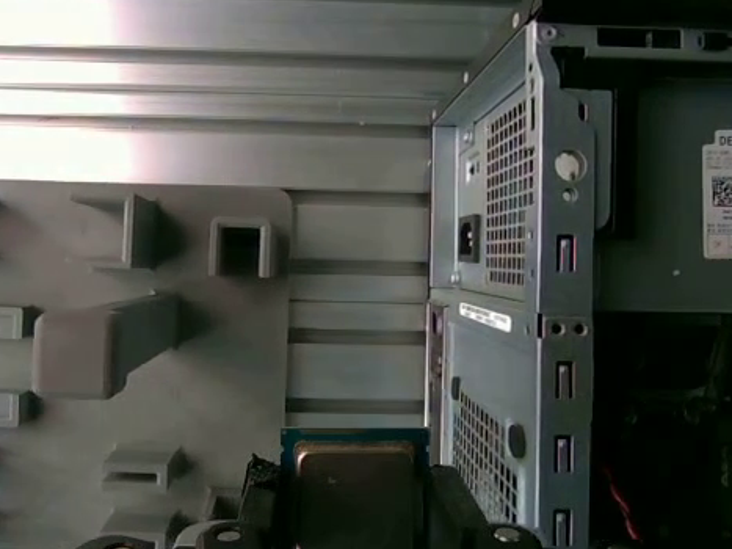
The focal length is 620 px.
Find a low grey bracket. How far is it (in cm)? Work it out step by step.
Location: (88, 349)
Endpoints: (99, 306), (113, 395)
Span in the image = sqrt((113 - 99)**2 + (395 - 306)**2) = 90 px
True span ~ 3.0 cm
Depth = focal length * true span / span in the image = 620 * 3.0 / 90 = 20.7 cm
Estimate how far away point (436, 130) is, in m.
0.349
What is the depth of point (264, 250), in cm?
31.2
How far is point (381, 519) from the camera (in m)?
0.150
